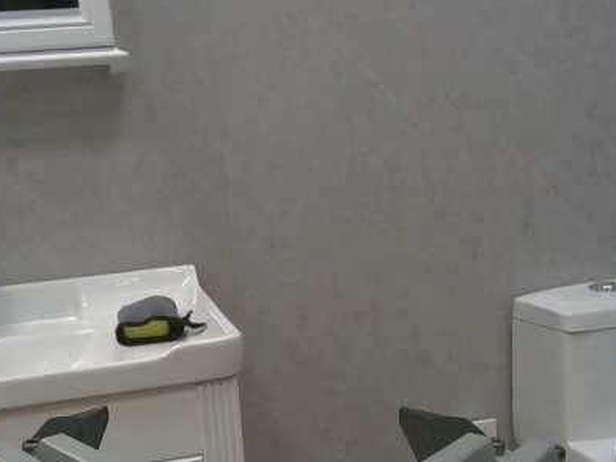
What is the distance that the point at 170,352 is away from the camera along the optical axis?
70.5 cm

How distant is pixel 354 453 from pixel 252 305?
1.317 ft

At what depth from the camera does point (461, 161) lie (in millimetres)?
1330

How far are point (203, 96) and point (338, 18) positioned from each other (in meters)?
0.306

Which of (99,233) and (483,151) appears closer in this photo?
(99,233)

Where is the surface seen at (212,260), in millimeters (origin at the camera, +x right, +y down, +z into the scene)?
(-187, 57, 1183)

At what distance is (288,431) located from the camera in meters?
1.255

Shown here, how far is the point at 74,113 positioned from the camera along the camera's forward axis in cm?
108.2

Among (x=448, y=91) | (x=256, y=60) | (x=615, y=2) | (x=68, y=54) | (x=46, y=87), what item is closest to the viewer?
(x=68, y=54)

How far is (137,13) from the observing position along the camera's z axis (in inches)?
43.56

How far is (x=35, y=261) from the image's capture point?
107.5 cm

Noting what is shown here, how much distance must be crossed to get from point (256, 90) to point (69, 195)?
405mm

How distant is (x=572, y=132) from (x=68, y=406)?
1.189 metres

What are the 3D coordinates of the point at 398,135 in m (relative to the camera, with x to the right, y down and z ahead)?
(0.177, -0.189, 1.283)

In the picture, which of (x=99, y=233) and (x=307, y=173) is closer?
(x=99, y=233)

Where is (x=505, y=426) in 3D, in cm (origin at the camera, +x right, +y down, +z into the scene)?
(42.9, 43.2, 137.6)

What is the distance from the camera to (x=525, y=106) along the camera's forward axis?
1.367 metres

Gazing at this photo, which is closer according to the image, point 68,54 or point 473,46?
point 68,54

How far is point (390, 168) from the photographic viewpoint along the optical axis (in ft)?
4.210

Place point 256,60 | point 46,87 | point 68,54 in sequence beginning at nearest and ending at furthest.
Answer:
point 68,54 → point 46,87 → point 256,60

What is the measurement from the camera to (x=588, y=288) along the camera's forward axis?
136.2cm

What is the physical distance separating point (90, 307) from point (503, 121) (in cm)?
92.0

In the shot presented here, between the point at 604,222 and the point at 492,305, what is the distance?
317mm
